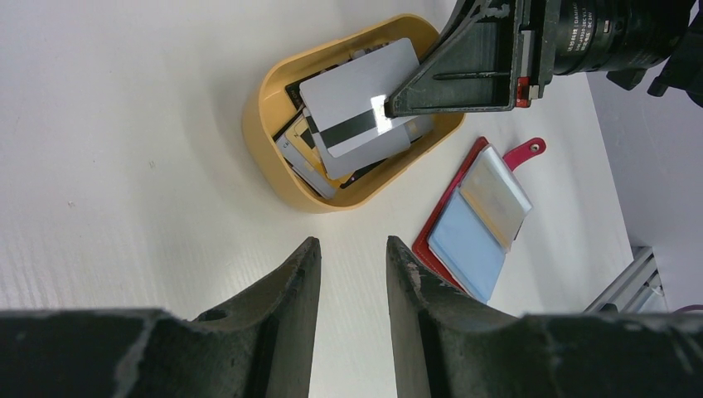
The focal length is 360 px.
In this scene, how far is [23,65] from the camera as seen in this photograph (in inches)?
7.07

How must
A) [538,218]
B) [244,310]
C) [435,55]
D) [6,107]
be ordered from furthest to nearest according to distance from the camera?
[538,218]
[435,55]
[6,107]
[244,310]

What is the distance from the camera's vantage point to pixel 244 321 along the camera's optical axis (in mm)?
69

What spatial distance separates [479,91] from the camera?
9.52 inches

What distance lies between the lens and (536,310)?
0.402 meters

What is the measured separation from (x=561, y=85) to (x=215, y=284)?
1.709 ft

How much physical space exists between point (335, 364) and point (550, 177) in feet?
1.179

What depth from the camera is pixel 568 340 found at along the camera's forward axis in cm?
3.2

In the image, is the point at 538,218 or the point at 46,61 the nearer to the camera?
the point at 46,61

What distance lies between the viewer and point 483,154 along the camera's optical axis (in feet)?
1.192

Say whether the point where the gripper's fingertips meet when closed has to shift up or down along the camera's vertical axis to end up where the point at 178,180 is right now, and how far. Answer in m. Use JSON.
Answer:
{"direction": "up", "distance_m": 0.030}

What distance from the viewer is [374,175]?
0.891 ft

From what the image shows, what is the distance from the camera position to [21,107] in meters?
0.177

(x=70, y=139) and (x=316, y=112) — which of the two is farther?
(x=316, y=112)

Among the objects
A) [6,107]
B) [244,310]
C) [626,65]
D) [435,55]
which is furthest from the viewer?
[626,65]

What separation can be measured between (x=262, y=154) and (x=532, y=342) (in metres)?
0.208

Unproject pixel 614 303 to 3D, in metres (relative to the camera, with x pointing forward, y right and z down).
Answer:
(0.508, 0.369, 0.149)

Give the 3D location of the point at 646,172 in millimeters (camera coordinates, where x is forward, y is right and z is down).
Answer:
(599, 489, -48)

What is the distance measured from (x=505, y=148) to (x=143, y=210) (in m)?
0.361

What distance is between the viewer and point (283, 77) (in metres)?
0.243

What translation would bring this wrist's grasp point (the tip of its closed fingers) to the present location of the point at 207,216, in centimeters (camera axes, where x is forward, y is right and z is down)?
(7.0, -9.0, -0.8)

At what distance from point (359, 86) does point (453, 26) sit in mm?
82

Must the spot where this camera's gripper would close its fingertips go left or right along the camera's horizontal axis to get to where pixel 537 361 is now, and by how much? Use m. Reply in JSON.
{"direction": "right", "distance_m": 0.018}

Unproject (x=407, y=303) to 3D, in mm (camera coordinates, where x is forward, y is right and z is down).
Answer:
(85, 12, 25)

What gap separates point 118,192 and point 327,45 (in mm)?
153

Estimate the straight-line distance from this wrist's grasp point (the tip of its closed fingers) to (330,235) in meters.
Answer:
0.118

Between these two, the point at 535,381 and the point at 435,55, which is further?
the point at 435,55
